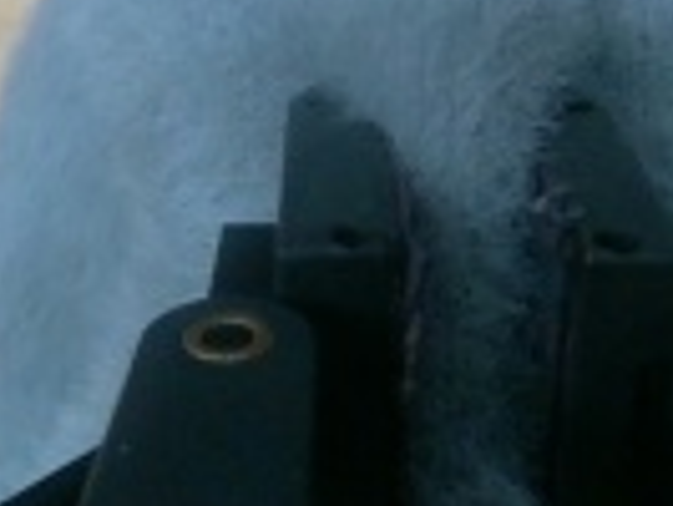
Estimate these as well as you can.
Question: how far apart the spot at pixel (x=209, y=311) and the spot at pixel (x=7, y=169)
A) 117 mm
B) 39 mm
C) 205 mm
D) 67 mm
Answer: A

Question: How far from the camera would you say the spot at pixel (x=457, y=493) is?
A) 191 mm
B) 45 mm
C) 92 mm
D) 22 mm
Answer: C

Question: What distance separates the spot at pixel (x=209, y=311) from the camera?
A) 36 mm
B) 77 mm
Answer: B

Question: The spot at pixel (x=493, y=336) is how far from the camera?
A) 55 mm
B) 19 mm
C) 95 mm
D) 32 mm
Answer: C

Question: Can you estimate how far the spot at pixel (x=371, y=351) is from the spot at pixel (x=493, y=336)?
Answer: 17 mm

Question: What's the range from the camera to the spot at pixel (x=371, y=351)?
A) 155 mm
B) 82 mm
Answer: B

